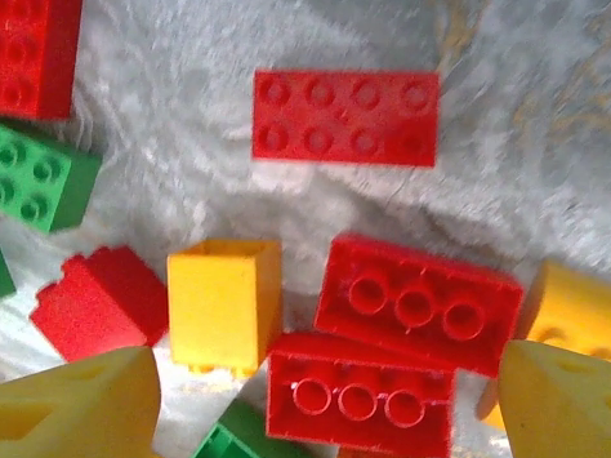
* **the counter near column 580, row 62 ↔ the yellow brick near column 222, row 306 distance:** 0.148 m
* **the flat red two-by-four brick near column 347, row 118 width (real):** 0.031 m
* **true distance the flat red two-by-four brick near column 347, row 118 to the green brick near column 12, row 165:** 0.129 m
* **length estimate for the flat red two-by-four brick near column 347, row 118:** 0.062 m
